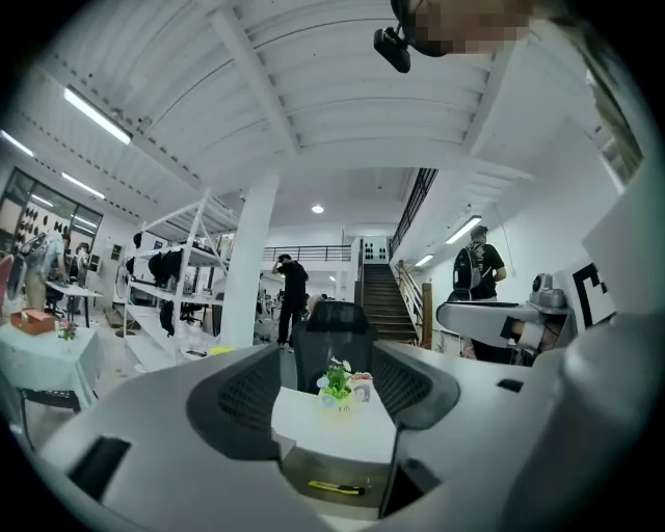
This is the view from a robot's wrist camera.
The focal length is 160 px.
pixel <450, 230> observed depth: 10.1 ft
pixel <468, 181> observed depth: 5.2 ft
pixel <358, 306> observed depth: 3.1 ft
pixel <318, 328> observed depth: 2.9 ft
pixel <388, 189> observed depth: 17.4 ft
